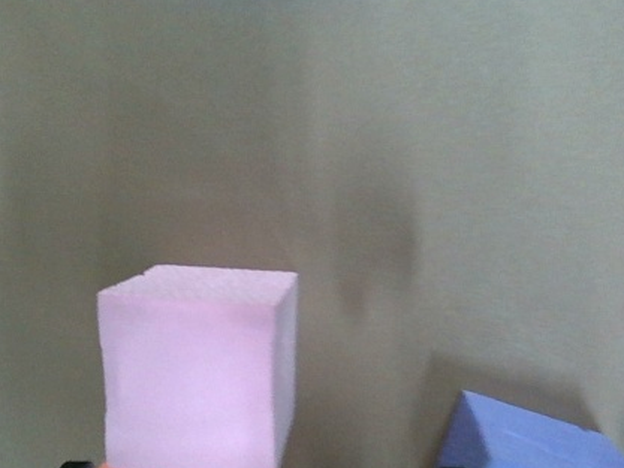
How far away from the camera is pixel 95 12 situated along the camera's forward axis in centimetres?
23.3

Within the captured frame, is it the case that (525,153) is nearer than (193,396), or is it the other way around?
(193,396)

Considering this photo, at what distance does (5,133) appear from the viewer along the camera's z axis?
0.791ft

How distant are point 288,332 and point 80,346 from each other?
100 millimetres

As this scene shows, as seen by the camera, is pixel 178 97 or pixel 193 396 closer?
pixel 193 396

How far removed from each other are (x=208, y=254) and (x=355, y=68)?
9.4 centimetres

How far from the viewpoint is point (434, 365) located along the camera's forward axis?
239 millimetres

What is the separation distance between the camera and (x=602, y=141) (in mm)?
224

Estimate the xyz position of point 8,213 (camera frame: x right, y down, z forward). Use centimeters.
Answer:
(-12.9, -0.9, 24.5)

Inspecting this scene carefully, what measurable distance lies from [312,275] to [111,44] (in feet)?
0.401

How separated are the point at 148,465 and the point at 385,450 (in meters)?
0.103

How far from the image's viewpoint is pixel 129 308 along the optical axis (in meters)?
0.185

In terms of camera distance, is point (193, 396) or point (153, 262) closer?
point (193, 396)

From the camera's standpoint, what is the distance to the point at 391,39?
225mm

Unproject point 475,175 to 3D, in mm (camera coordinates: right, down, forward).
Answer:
(63, -22, 229)

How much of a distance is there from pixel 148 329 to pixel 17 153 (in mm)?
111

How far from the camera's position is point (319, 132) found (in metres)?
0.232

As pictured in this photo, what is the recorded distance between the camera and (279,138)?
23.3cm

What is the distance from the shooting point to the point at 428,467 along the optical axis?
244 mm

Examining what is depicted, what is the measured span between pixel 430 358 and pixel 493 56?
0.396ft

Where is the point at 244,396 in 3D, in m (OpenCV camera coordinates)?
(-0.022, 0.053, 0.186)
